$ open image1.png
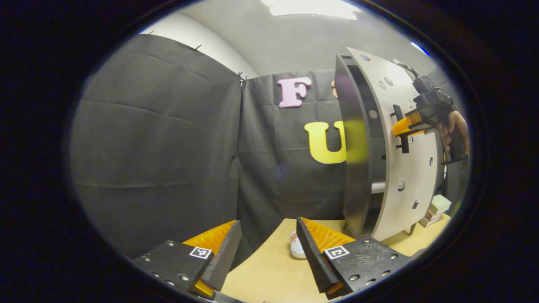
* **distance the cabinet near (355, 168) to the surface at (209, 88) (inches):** 42.7
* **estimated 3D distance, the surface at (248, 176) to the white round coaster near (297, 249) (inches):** 28.0
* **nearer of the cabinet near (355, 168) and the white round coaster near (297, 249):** white round coaster
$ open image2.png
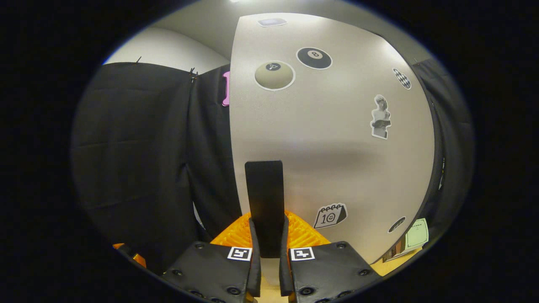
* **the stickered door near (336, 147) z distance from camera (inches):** 4.9
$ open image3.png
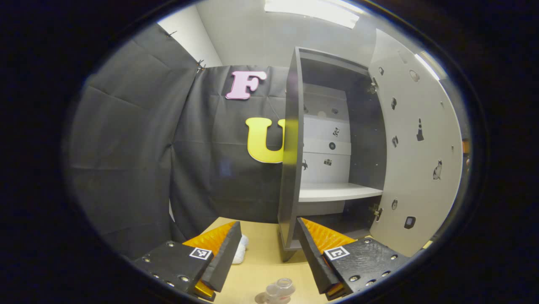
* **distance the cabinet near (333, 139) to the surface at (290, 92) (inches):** 14.6
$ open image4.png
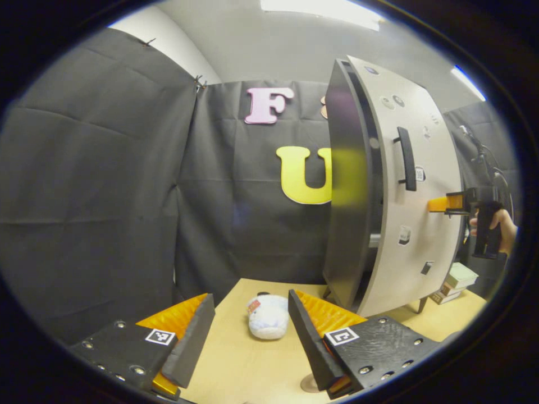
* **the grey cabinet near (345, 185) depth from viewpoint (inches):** 21.0
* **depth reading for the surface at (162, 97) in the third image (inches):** 24.8
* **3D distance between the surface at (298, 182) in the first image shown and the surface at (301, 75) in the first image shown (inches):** 43.3
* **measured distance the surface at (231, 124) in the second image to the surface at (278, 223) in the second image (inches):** 4.9
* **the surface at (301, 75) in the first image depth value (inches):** 41.7
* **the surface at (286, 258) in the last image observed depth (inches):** 33.6
